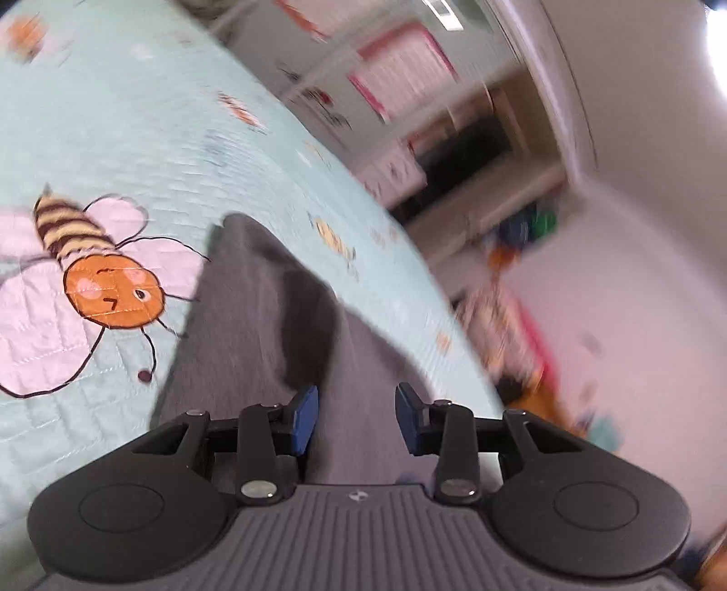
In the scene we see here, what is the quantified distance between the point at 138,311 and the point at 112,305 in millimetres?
17

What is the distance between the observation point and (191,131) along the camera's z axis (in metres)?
0.346

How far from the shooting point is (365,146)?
7.187ft

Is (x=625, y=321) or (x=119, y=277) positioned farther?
(x=625, y=321)

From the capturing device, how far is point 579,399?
5.720ft

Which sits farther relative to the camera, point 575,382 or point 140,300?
point 575,382

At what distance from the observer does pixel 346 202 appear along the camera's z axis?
0.696 m

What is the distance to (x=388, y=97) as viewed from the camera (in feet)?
6.433

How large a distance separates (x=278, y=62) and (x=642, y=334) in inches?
111.72

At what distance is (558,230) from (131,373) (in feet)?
9.296

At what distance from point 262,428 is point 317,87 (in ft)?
7.481

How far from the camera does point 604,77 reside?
160.5 cm

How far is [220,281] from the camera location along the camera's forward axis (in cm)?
21.9

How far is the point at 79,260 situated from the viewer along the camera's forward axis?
144 mm

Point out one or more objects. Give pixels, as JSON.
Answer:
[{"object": "grey knitted garment", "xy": [255, 328]}]

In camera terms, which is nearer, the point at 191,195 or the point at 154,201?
the point at 154,201

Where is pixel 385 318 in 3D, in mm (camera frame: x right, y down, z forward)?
(35, 11, 456)

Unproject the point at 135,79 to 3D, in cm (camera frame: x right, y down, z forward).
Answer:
(-30.3, -31.2, 30.3)
